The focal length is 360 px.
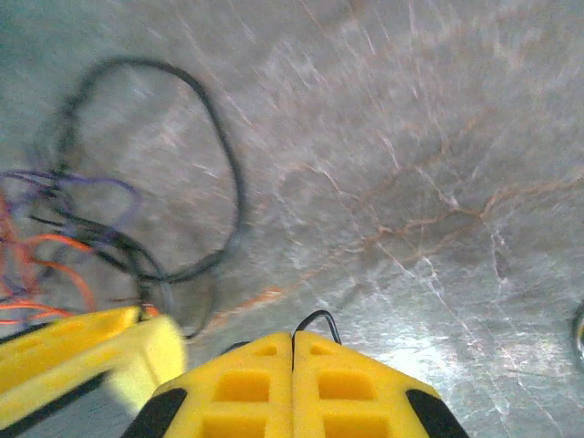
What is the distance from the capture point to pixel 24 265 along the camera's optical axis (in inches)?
8.32

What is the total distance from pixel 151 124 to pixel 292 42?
0.074 metres

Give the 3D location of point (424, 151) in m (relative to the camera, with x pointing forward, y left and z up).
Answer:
(0.121, -0.044, 0.022)

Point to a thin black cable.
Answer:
[315, 315]

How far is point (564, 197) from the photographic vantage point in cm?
10.8

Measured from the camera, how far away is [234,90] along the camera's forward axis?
0.145 m

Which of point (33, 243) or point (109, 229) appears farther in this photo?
point (33, 243)

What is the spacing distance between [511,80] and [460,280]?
0.218 ft

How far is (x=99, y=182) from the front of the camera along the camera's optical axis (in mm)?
179

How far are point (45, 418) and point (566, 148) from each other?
157 millimetres

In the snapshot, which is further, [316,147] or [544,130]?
[316,147]

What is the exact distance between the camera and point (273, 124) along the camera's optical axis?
140 millimetres

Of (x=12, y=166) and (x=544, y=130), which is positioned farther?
(x=12, y=166)

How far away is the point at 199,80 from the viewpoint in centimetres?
15.0

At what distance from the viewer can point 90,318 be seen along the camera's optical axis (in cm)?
13.7

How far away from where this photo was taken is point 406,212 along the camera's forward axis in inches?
4.98

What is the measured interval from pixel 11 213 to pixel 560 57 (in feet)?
0.892

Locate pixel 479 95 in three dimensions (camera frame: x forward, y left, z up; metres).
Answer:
(0.113, -0.059, 0.039)
